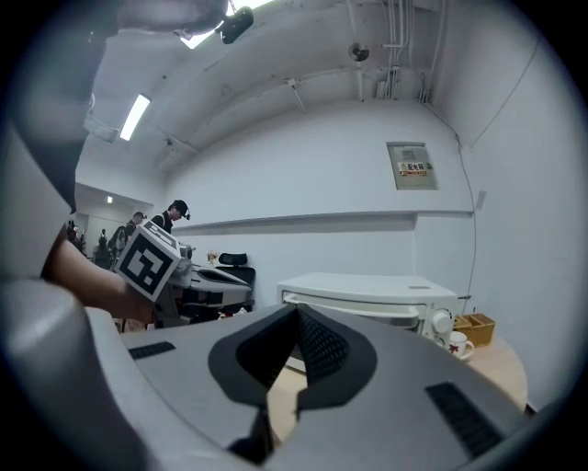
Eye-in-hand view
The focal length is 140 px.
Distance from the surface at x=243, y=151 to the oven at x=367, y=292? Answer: 2.29 metres
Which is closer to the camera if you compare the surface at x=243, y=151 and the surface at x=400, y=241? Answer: The surface at x=400, y=241
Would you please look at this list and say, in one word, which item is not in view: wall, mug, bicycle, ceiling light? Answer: Bicycle
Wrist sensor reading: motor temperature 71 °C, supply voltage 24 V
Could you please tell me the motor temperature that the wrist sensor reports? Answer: The motor temperature is reported as 71 °C.
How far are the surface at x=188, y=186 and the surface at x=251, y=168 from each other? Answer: 1.69 metres
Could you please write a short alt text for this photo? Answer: A wide-angle view past a gripper's jaws shows a tabletop against a pale wall, with people in the background.
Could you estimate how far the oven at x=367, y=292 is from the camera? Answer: 0.26 metres
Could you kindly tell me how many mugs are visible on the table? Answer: One mug
